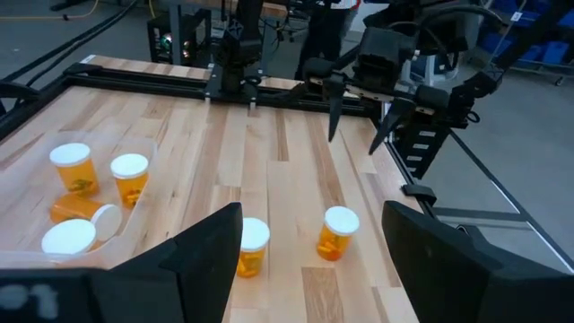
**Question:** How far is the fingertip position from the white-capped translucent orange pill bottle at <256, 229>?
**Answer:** About 24.3 cm.

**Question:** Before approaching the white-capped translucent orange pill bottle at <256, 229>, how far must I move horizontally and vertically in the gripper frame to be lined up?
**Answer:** 5.0 cm left, 13.2 cm down.

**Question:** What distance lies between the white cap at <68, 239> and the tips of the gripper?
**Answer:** About 29.5 cm.

